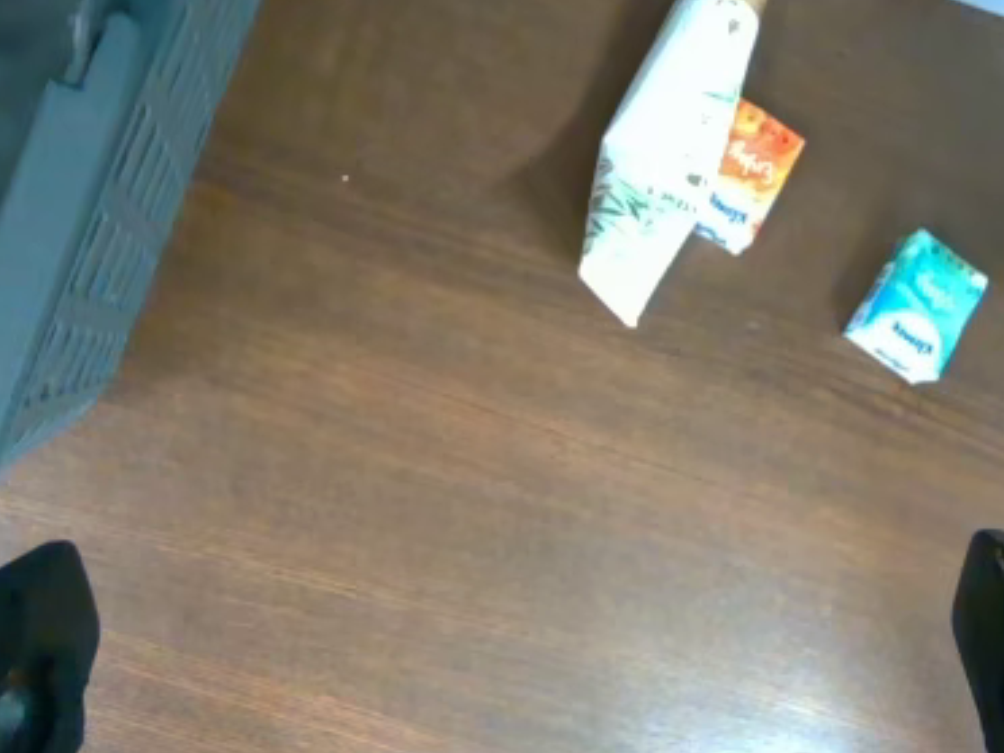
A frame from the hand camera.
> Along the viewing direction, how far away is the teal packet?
49.7 cm
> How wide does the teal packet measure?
5.5 cm
